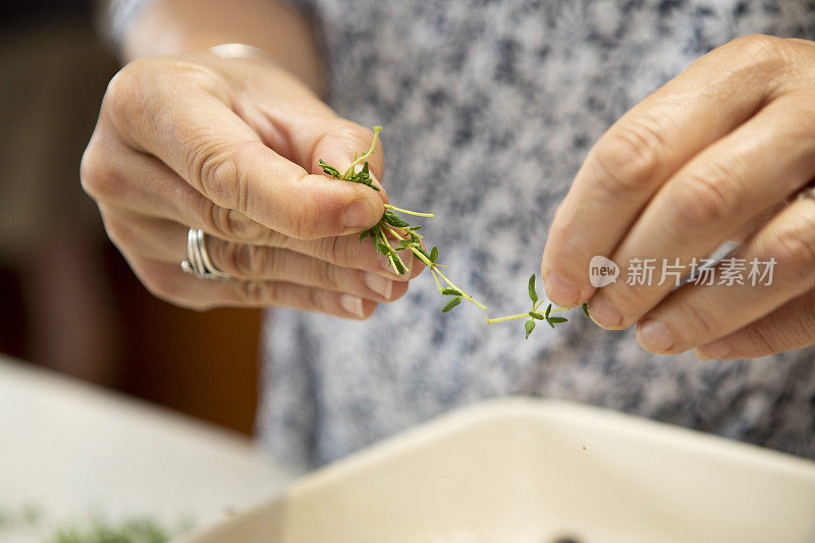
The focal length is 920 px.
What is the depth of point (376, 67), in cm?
45.4
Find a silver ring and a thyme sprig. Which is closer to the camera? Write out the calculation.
Silver ring: pixel (200, 258), depth: about 34.0 cm
Thyme sprig: pixel (431, 259), depth: about 29.8 cm
Comparison: 29.8 < 34.0
Closer to the camera: thyme sprig
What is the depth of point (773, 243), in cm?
25.4
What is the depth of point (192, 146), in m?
0.287
